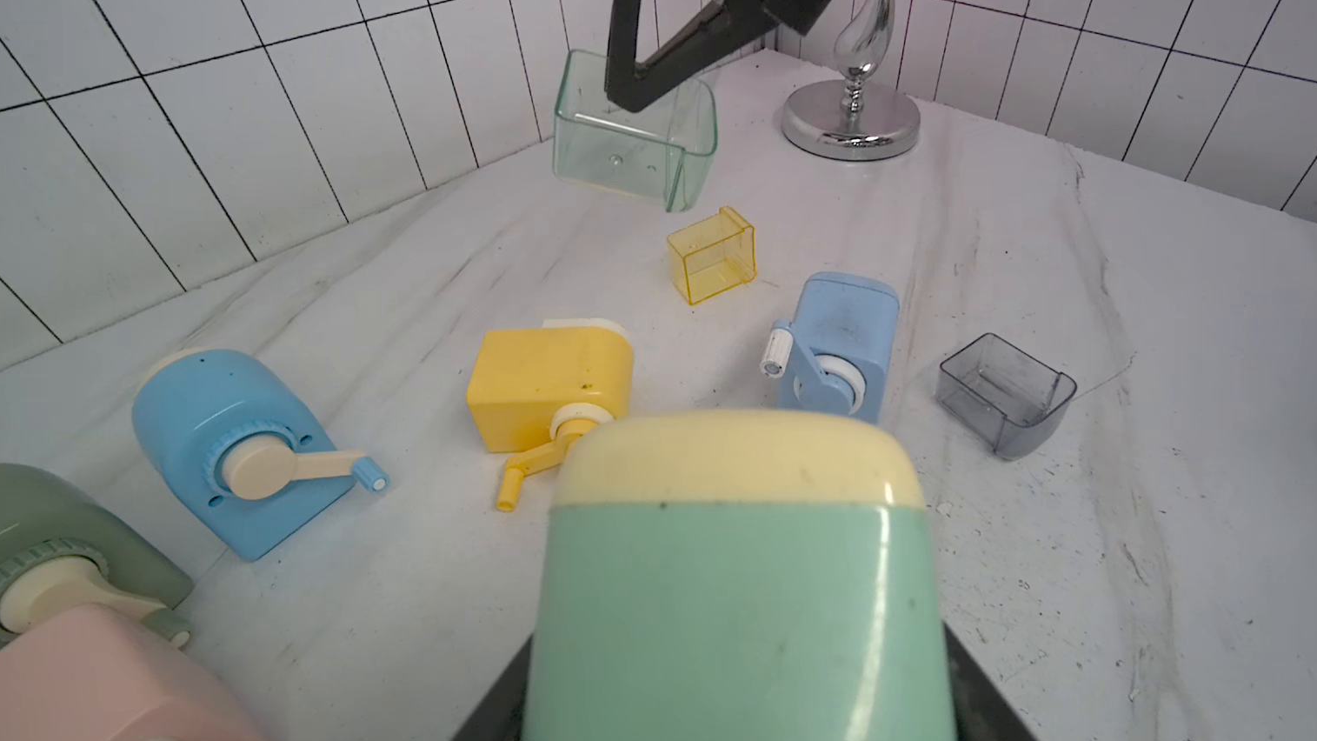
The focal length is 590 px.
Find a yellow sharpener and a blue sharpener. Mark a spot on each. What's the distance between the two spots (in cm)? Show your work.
Yellow sharpener: at (551, 378), depth ~ 31.2 cm
Blue sharpener: at (209, 403), depth ~ 25.4 cm
Difference across the image ~ 13.2 cm
Depth difference = 31.2 - 25.4 = 5.8 cm
Distance = sqrt(difference across the image**2 + depth difference**2) = sqrt(13.2**2 + 5.8**2) = 14.4 cm
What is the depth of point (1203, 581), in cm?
28.2
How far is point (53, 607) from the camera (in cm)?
21.9
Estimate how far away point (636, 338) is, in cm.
39.9
